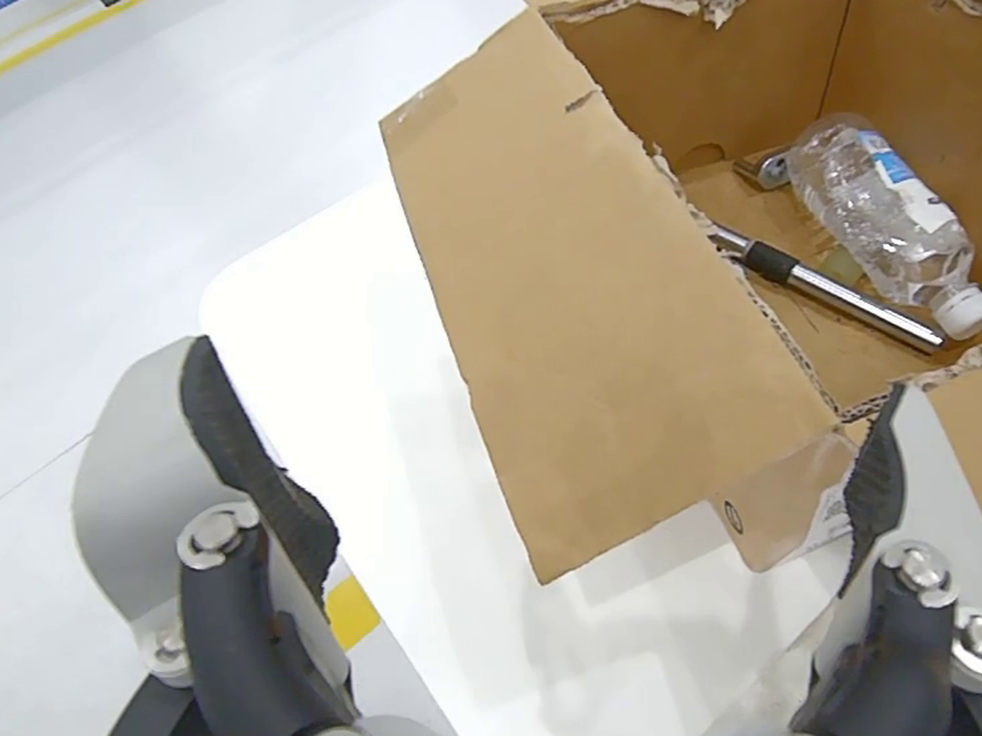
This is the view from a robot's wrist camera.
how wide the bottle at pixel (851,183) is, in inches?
approx. 2.5 inches

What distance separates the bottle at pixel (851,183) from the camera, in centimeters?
approx. 42.9 centimeters

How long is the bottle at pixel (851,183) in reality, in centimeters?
approx. 18.3 centimeters

